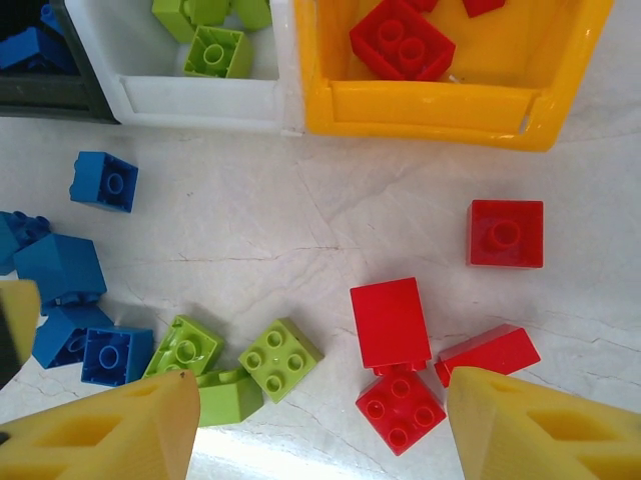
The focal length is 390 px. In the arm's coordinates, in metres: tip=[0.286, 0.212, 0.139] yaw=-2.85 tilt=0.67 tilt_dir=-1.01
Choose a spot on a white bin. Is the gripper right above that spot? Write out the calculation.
White bin: at (181, 103)
Spot straight below the gripper: (363, 351)
Offset right in the picture: about -0.095 m
Offset up in the picture: about 0.134 m
Picture right, in the arm's axes = (cos(yaw), sin(yaw)) = (cos(-2.85), sin(-2.85)) = (-0.958, -0.287)
Picture up, in the arm's axes = (-sin(yaw), cos(yaw)) = (0.287, -0.958)
Move = offset right * picture right + offset up * picture up = -0.095 * (-0.958, -0.287) + 0.134 * (0.287, -0.958) = (0.129, -0.101) m
Goal = tip + move = (0.286, 0.212) + (0.129, -0.101) = (0.415, 0.111) m
Length of the move = sqrt(0.129^2 + (-0.101)^2) = 0.164 m
Lined up (within 0.02 m)? 0.164 >= 0.02, so no
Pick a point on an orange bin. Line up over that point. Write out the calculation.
Orange bin: at (431, 109)
Spot straight below the gripper: (363, 351)
Offset right in the picture: about 0.037 m
Offset up in the picture: about 0.112 m
Picture right, in the arm's axes = (cos(yaw), sin(yaw)) = (cos(-2.85), sin(-2.85)) = (-0.958, -0.287)
Picture up, in the arm's axes = (-sin(yaw), cos(yaw)) = (0.287, -0.958)
Move = offset right * picture right + offset up * picture up = 0.037 * (-0.958, -0.287) + 0.112 * (0.287, -0.958) = (-0.003, -0.118) m
Goal = tip + move = (0.286, 0.212) + (-0.003, -0.118) = (0.283, 0.094) m
Length of the move = sqrt((-0.003)^2 + (-0.118)^2) = 0.118 m
Already lined up (within 0.02 m)? 0.118 >= 0.02, so no
